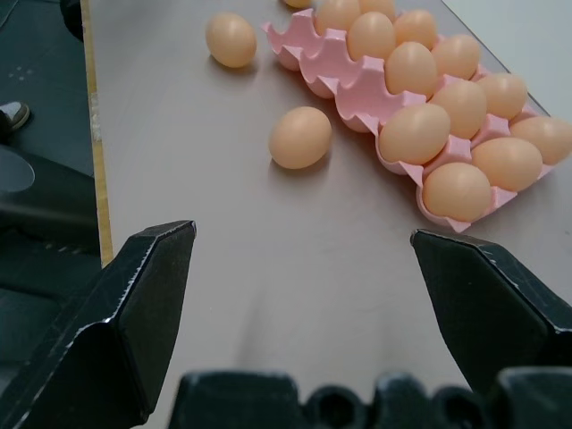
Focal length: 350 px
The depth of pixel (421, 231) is 10.0 centimeters.
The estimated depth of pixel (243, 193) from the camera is 23.5 centimeters.
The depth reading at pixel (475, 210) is 20.8 centimeters.
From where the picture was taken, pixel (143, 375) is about 6.3 centimeters away.
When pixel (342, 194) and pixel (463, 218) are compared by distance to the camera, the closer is pixel (463, 218).
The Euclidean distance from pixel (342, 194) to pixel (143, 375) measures 19.7 centimeters.
